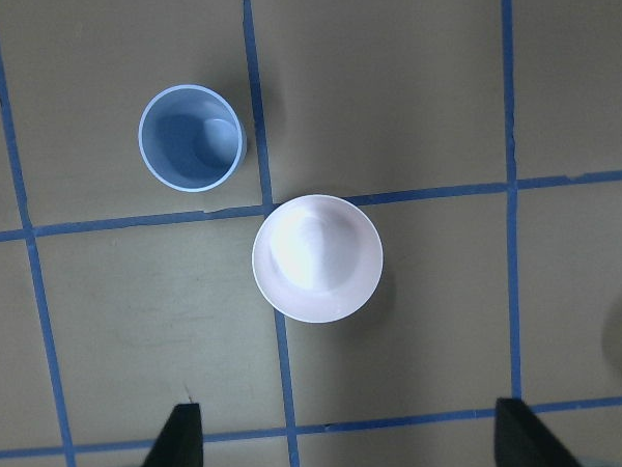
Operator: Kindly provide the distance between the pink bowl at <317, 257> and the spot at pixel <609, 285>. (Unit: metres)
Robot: 0.302 m
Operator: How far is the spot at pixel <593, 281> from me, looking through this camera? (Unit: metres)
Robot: 0.496 m
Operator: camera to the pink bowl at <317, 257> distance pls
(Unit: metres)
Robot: 0.486 m
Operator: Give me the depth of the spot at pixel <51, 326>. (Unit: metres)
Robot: 0.504 m
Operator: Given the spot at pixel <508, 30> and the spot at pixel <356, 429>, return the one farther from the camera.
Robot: the spot at pixel <356, 429>
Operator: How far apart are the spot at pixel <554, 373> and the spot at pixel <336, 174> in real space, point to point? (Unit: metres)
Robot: 0.313 m
